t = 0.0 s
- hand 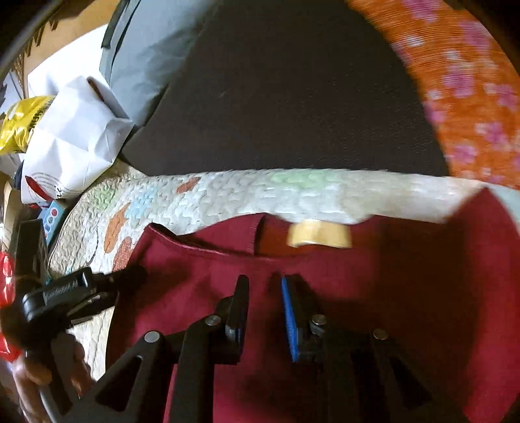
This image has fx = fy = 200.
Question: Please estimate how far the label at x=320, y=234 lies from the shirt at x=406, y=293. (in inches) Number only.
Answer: 2.9

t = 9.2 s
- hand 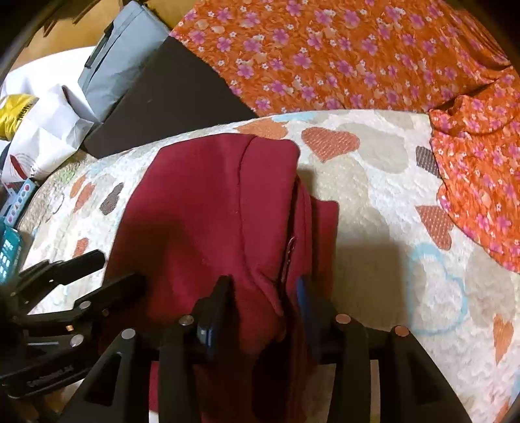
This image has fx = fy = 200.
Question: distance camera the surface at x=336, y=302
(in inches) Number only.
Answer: 5.9

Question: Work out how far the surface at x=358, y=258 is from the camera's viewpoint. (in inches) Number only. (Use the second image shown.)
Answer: 6.5

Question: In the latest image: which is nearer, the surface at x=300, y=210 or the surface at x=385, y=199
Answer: surface at x=300, y=210

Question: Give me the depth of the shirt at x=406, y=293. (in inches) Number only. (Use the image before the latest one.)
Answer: 3.7

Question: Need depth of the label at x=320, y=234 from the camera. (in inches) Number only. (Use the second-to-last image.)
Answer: 5.5

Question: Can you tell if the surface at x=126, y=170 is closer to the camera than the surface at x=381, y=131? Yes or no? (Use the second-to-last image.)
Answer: No

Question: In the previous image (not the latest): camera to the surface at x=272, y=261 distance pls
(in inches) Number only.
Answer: 5.6

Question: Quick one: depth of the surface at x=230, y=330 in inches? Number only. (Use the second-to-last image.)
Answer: 2.8

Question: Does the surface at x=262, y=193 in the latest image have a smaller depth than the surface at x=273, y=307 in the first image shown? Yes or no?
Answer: No

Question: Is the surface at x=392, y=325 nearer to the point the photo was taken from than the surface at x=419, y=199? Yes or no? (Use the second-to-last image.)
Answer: Yes

